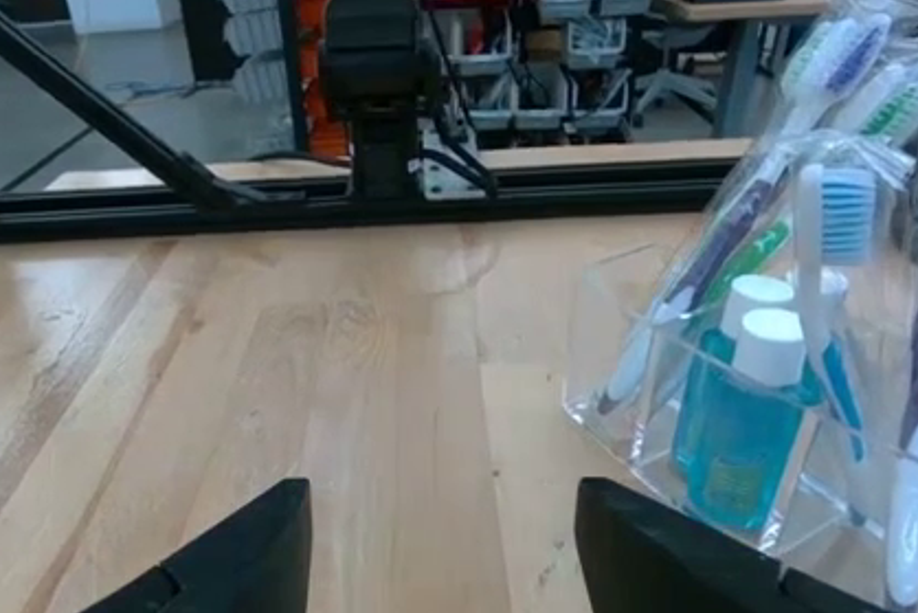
### The distance from the gripper fingertips to the holder seen at (769, 460) is what?
about 22.0 centimetres

